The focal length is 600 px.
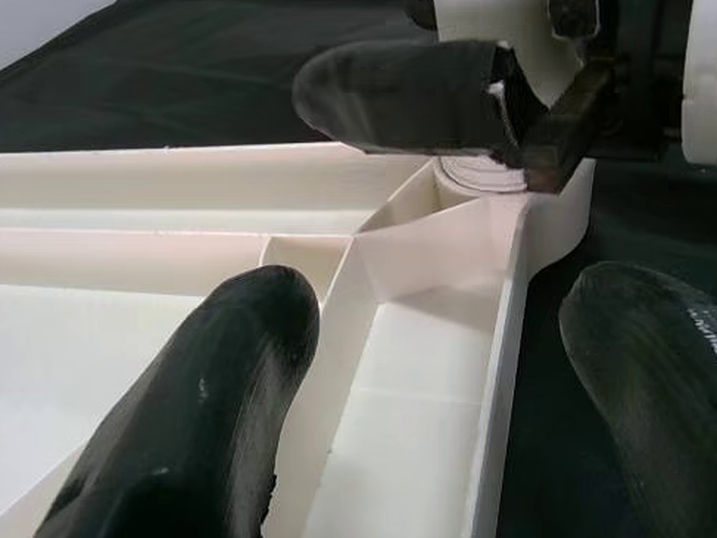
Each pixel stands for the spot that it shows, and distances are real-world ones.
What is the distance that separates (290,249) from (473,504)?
0.369 feet

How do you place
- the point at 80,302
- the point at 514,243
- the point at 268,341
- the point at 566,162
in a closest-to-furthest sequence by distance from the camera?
the point at 268,341
the point at 566,162
the point at 514,243
the point at 80,302

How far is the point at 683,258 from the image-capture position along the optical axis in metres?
0.21

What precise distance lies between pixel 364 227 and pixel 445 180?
3.2 centimetres

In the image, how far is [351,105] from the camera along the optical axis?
143 millimetres

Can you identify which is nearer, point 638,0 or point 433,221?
point 638,0

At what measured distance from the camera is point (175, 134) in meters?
0.36

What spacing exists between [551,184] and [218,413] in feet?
0.28

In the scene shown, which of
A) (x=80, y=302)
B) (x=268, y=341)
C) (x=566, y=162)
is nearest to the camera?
(x=268, y=341)

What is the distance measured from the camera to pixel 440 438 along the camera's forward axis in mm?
169

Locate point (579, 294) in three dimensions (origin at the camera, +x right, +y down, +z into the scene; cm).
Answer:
(3.6, 0.4, 9.5)

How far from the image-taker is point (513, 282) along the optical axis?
16.9 centimetres

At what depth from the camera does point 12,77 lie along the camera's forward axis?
51.7 cm

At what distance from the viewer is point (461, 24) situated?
161 mm

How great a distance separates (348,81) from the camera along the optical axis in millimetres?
140

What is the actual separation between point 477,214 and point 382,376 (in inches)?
2.37

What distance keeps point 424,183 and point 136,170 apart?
138 mm

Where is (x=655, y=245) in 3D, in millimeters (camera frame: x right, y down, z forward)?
(109, -9, 212)

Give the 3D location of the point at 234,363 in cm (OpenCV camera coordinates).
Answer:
(-1.4, 1.1, 7.1)

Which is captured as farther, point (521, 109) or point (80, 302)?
point (80, 302)

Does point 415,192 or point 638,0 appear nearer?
point 638,0

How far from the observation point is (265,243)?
8.34 inches

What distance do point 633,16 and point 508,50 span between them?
1.15 inches
